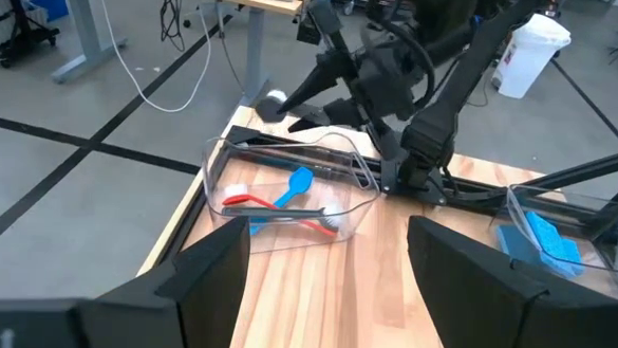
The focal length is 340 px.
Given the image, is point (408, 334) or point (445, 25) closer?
point (445, 25)

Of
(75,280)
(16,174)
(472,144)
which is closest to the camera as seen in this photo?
(75,280)

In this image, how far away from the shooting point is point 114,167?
1.732 m

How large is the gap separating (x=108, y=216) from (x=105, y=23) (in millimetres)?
1777

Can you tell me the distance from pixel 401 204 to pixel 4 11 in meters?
2.783

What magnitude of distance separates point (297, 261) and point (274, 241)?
50mm

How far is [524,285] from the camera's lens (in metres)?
0.064

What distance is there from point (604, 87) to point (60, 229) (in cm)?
476.4

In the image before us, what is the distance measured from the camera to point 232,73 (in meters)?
2.634

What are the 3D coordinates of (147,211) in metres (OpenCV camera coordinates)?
(-0.755, 0.172, 1.572)

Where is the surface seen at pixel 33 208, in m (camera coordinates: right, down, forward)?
(-1.224, 0.154, 1.470)

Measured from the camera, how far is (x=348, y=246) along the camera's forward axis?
563 millimetres

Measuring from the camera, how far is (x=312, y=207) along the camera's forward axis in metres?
0.611

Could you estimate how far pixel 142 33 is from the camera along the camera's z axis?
289.5 centimetres

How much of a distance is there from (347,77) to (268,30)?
3.327 meters

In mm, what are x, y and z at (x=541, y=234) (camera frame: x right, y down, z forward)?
(402, 104, 596)

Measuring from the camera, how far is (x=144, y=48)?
271.9cm

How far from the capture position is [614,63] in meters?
4.146

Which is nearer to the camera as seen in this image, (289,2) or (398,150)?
(398,150)

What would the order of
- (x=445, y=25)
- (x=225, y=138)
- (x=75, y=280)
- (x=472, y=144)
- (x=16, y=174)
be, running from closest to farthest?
(x=445, y=25) < (x=225, y=138) < (x=75, y=280) < (x=16, y=174) < (x=472, y=144)

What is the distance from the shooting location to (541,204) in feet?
2.266

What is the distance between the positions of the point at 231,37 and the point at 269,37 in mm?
363

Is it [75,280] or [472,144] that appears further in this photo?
[472,144]
